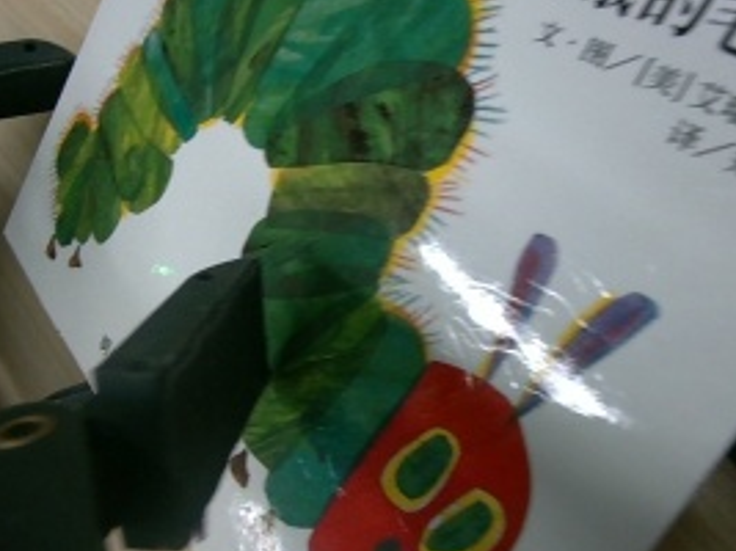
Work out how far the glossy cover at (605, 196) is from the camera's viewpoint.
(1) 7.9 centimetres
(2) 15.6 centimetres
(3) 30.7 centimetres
1
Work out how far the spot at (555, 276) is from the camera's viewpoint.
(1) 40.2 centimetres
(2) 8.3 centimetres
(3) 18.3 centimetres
2
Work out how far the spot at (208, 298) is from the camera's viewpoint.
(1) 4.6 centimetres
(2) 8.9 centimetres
2
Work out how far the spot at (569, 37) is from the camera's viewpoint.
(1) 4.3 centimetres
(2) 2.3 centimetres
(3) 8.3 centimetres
3
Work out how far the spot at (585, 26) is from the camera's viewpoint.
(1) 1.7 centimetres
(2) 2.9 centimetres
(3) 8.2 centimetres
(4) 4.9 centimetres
3
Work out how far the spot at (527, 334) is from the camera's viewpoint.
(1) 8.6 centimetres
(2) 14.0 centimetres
1
